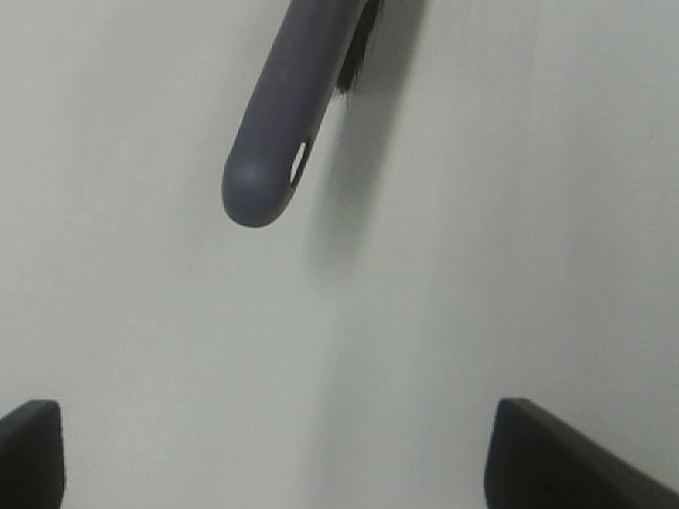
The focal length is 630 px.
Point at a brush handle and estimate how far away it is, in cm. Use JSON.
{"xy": [282, 119], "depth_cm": 23.5}
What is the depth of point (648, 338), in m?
0.347
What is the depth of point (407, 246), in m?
0.360
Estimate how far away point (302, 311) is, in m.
0.350
